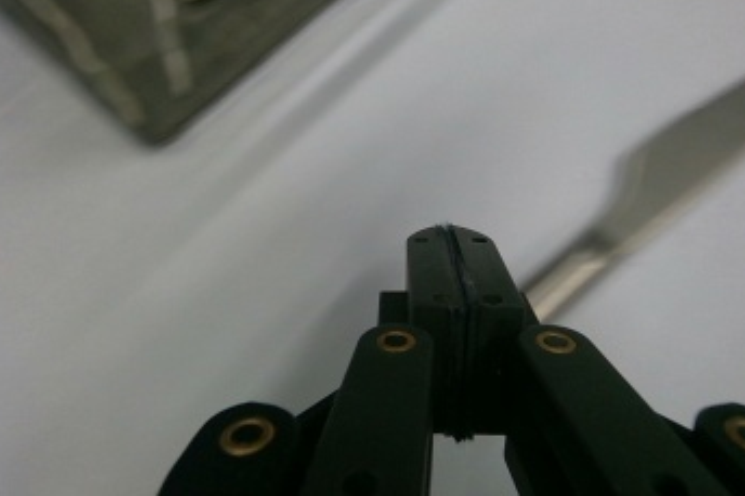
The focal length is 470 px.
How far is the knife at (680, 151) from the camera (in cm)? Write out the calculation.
Real span ~ 2.2 cm
Edges: (660, 128), (709, 183)
Apparent span = sqrt((709 - 660)**2 + (183 - 128)**2) = 74 px
Depth = focal length * real span / apparent span = 470 * 2.2 / 74 = 14.0 cm
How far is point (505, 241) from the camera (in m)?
0.137
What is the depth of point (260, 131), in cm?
15.7
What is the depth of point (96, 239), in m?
0.148
